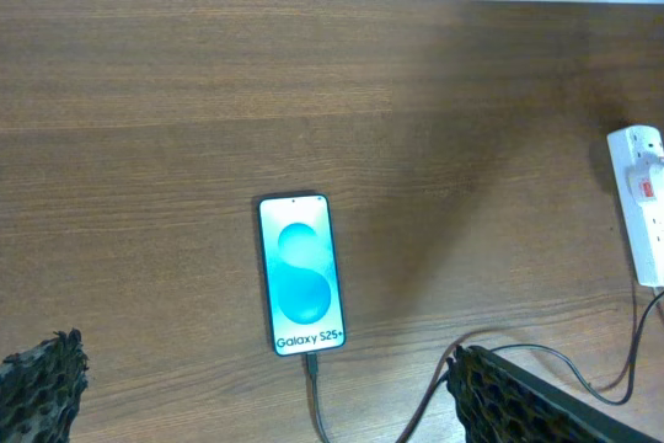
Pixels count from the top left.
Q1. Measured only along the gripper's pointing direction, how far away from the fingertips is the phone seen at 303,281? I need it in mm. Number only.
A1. 268

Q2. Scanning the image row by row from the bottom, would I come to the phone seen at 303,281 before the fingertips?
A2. no

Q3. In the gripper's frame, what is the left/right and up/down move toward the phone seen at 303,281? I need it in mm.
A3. 29 right, then 160 down

